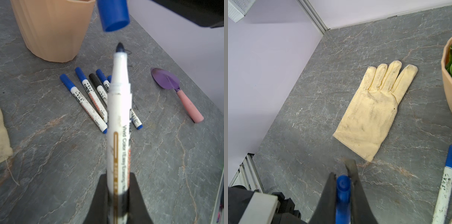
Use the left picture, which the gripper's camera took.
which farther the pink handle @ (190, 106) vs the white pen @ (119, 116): the pink handle
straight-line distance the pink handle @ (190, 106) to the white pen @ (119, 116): 36.3 cm
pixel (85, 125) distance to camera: 22.8 cm
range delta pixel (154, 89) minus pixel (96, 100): 11.5 cm
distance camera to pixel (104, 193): 6.7 cm
